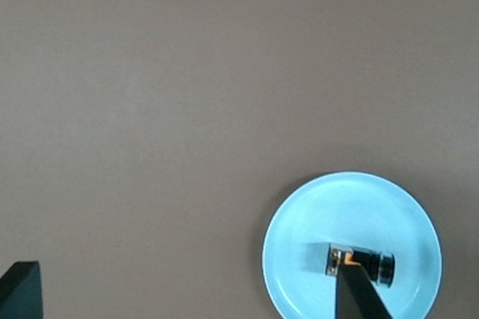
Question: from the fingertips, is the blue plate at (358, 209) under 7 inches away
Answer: no

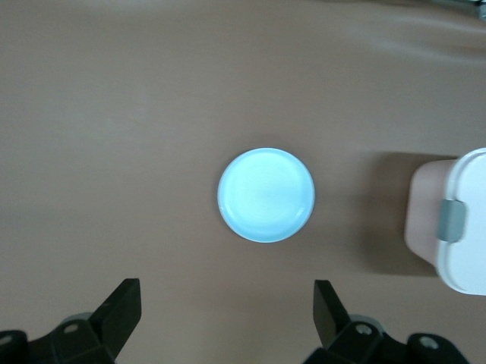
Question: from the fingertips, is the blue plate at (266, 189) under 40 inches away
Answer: yes

